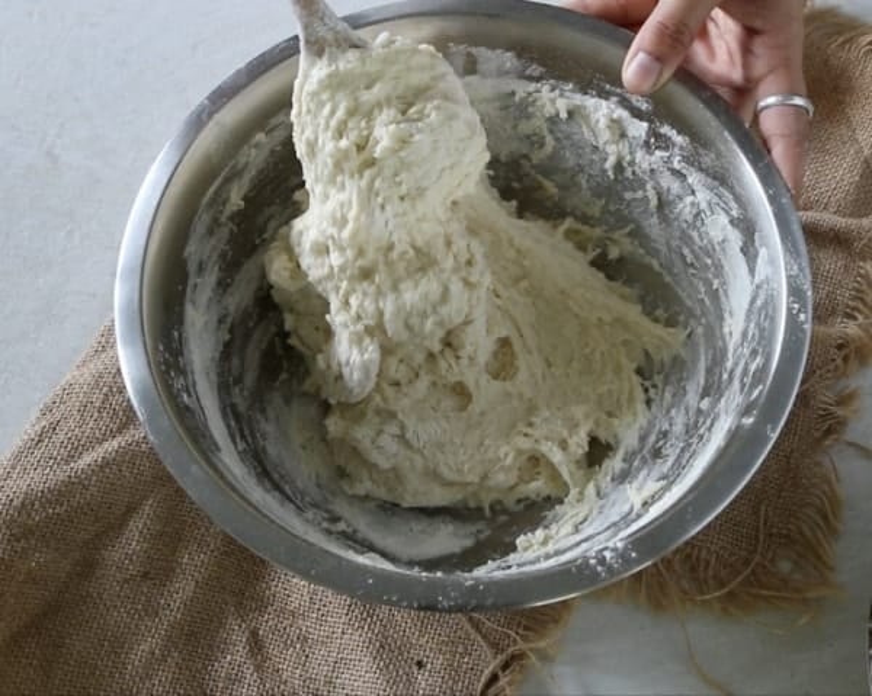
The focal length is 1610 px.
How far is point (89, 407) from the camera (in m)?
0.595
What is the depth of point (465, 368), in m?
0.561
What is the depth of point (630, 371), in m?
0.583
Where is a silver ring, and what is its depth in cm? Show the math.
Position in the image: (786, 102)
Edge pixels: (757, 102), (813, 105)
Size in pixels = sqrt((813 - 757)^2 + (105 - 102)^2) = 56 px
Actual size ≈ 2.0 cm
Depth = focal length * actual size / size in pixels = 1610 * 2.0 / 56 = 57.5 cm
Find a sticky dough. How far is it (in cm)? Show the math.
Position in the image: (445, 298)
Edge pixels: (319, 63), (550, 494)
Size in pixels = sqrt((550 - 319)^2 + (494 - 63)^2) = 489 px
Actual size ≈ 17.1 cm
Depth = focal length * actual size / size in pixels = 1610 * 17.1 / 489 = 56.3 cm
